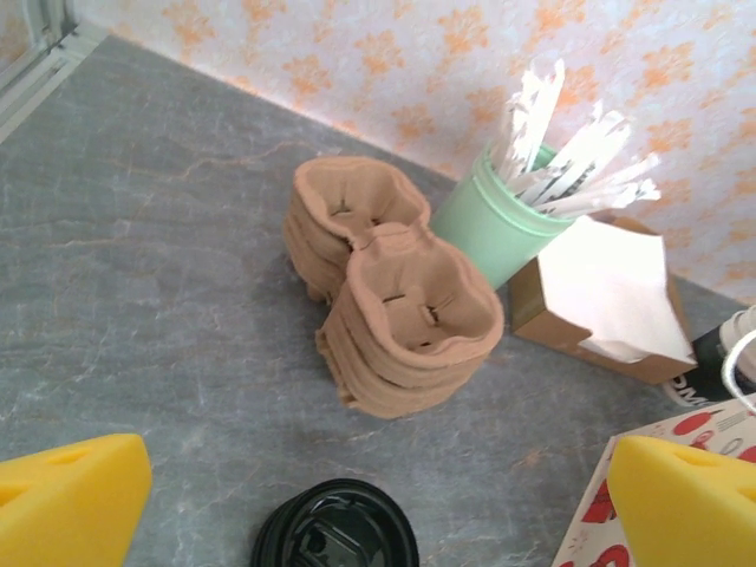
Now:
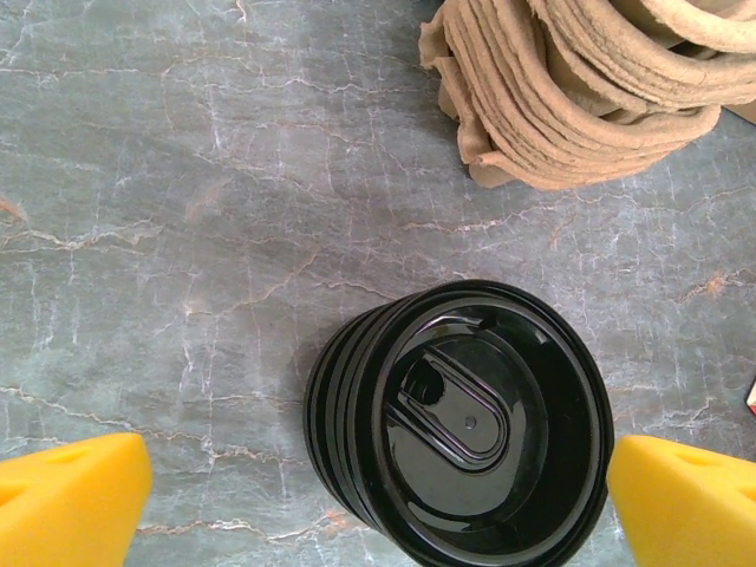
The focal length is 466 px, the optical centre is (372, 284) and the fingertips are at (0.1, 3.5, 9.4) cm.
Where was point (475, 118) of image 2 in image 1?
[344, 384]
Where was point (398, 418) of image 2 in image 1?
[300, 562]
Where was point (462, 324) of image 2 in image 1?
[339, 503]
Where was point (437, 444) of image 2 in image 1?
out of view
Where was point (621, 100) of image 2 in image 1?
[399, 384]
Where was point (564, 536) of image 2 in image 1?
out of view
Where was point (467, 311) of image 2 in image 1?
[336, 496]
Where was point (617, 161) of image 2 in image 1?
[419, 402]
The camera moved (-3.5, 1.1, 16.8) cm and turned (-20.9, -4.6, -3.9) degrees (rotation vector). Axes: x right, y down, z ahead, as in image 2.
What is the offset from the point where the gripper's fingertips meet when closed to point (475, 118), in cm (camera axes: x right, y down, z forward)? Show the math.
Match in image 1: (344, 384)
Lens distortion: small
With the camera's turn undone = (344, 384) rotated by (20.9, 4.6, 3.9) degrees = (381, 211)
Disparity in x = 381 − 475 = -94 px
Pixels from centre = 381 − 372 = 9 px
Depth = (focal length × move right − pixels from centre × move ahead) ÷ disparity = (466 × (-3.5) − 9 × 16.8) ÷ (-94) = (-1631 − 151.2) ÷ (-94) = -1782.2 ÷ (-94) = 19.0 cm
Right of the camera = (x − centre x) × depth ÷ focal length = (475 − 372) × 19.0 ÷ 466 = 4.2 cm
Down from the camera = (y − centre y) × depth ÷ focal length = (118 − 284) × 19.0 ÷ 466 = -6.8 cm
From the fingertips = (right, down, depth) − fingertips = (4.2, -6.8, 19.0) − (0.1, 3.5, 9.4) = (4.1, -10.3, 9.6) cm
Would closing now pinch that exact spot? no
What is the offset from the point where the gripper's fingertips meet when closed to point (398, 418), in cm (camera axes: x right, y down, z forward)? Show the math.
Match in image 1: (300, 562)
Lens distortion: small
With the camera's turn undone = (300, 562) rotated by (20.9, 4.6, 3.9) degrees = (334, 361)
Disparity in x = 334 − 398 = -64 px
Pixels from centre = 334 − 372 = -38 px
Depth = (focal length × move right − pixels from centre × move ahead) ÷ disparity = (466 × (-3.5) − (-38) × 16.8) ÷ (-64) = (-1631 − (-638.4)) ÷ (-64) = -992.6 ÷ (-64) = 15.5 cm
Right of the camera = (x − centre x) × depth ÷ focal length = (398 − 372) × 15.5 ÷ 466 = 0.9 cm
Down from the camera = (y − centre y) × depth ÷ focal length = (418 − 284) × 15.5 ÷ 466 = 4.5 cm
From the fingertips = (right, down, depth) − fingertips = (0.9, 4.5, 15.5) − (0.1, 3.5, 9.4) = (0.8, 1.0, 6.1) cm
Would closing now pinch that exact spot? no
